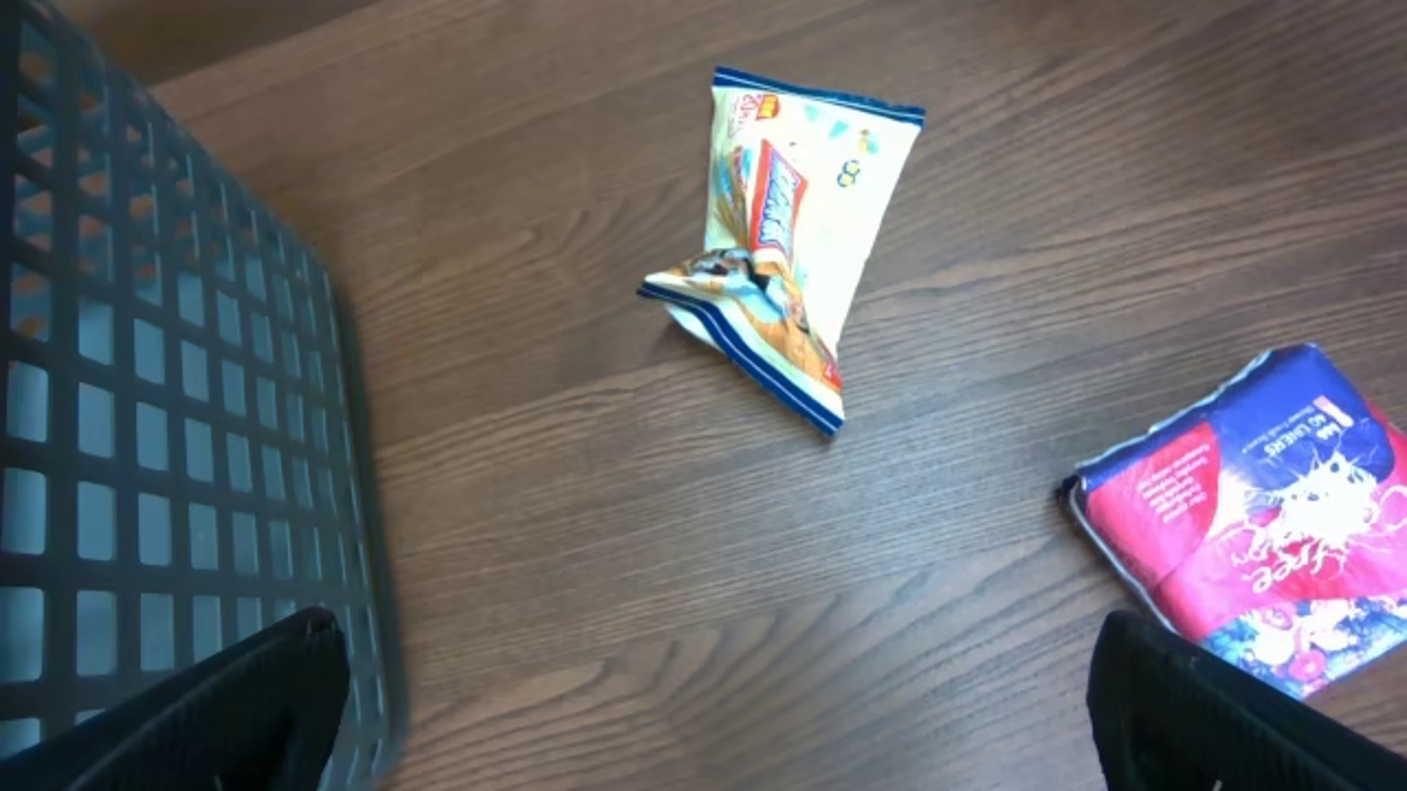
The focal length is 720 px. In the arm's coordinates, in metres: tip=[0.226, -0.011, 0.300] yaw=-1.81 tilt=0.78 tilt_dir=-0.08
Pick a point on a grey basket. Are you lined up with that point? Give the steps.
Grey basket: at (187, 493)
Going straight down, the gripper lands at: (790, 631)
Gap right in the picture ≈ -0.223 m
Gap up in the picture ≈ 0.050 m
Picture right, in the arm's axes = (cos(yaw), sin(yaw)) = (cos(-1.81), sin(-1.81)) = (-0.237, -0.972)
Picture up, in the arm's axes = (-sin(yaw), cos(yaw)) = (0.972, -0.237)
Move = gap right * picture right + gap up * picture up = -0.223 * (-0.237, -0.972) + 0.050 * (0.972, -0.237) = (0.101, 0.205) m
Target = tip + move = (0.226, -0.011) + (0.101, 0.205) = (0.327, 0.194) m
Length of the move = sqrt(0.101^2 + 0.205^2) = 0.229 m
Lined up (within 0.02 m)? 0.229 >= 0.02, so no
